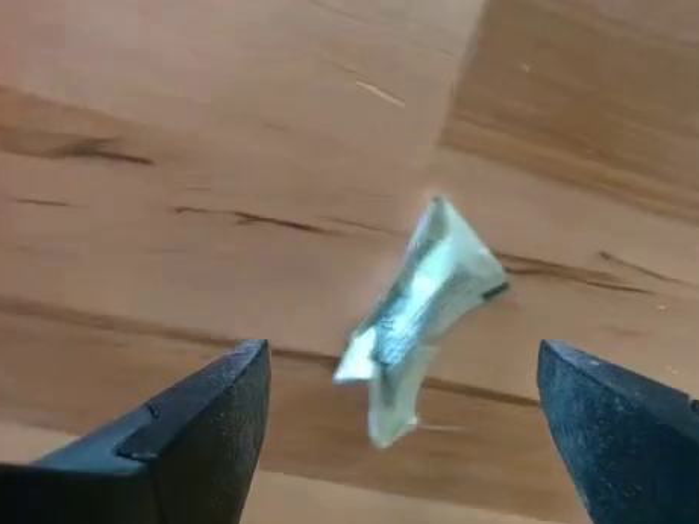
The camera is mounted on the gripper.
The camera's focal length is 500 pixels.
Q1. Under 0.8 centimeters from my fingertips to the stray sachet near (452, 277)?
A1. No.

